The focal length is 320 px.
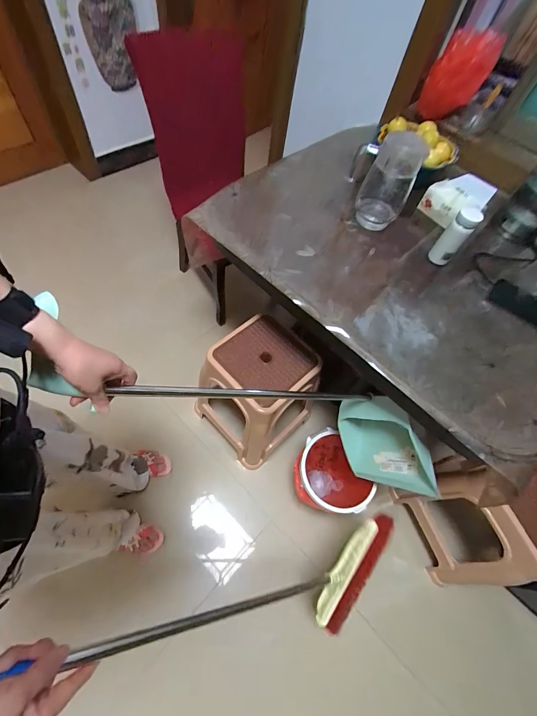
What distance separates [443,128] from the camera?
3.199 ft

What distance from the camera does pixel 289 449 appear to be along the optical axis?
1.281 meters

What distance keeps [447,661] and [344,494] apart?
1.997 ft

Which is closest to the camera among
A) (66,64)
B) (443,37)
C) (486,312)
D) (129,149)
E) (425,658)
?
(486,312)

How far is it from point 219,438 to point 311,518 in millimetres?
466

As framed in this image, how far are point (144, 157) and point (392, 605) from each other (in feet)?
8.269

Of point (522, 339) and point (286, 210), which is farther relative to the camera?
point (286, 210)

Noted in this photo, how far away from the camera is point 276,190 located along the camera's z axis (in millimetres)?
977

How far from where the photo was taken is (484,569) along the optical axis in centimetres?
94.1

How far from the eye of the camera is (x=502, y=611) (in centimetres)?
108.4

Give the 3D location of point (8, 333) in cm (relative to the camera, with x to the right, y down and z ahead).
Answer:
(-28.2, -2.7, 34.3)

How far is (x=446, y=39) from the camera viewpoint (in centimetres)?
89.8

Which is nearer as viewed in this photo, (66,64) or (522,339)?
(522,339)

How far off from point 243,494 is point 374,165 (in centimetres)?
116.3

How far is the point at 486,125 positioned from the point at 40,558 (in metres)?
1.564

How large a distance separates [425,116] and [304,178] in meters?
0.518

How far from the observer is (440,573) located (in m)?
1.119

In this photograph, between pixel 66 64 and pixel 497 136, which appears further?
pixel 66 64

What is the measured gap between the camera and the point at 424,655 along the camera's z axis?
41.61 inches

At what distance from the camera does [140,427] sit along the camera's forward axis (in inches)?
50.88

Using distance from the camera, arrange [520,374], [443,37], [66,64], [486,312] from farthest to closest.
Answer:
[66,64] → [443,37] → [486,312] → [520,374]

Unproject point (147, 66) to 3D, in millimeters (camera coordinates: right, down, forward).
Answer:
(-312, -748, 813)

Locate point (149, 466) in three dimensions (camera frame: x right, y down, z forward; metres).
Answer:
(-0.444, 0.406, 1.184)
